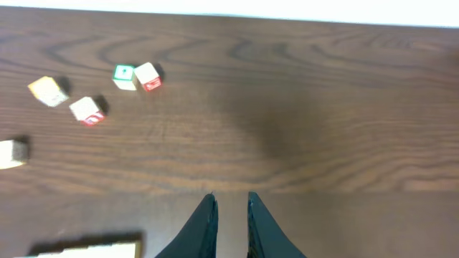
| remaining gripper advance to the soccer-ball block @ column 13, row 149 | 21.2cm. |
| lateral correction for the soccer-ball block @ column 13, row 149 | Left. |
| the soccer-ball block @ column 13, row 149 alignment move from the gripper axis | 30.6cm left, then 9.3cm down. |
